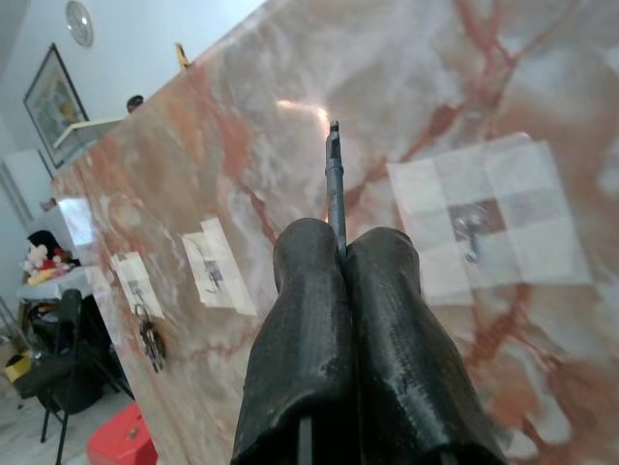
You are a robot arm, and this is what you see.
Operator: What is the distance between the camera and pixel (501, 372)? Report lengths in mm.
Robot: around 262 mm
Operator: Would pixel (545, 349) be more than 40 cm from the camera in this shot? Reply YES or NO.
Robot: NO
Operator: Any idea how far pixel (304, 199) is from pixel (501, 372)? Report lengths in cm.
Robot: around 19.6 cm
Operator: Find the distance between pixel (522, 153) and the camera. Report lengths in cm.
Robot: around 21.8 cm
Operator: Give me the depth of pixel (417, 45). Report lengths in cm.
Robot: around 23.8 cm
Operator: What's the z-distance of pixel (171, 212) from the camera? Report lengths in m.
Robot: around 0.468 m
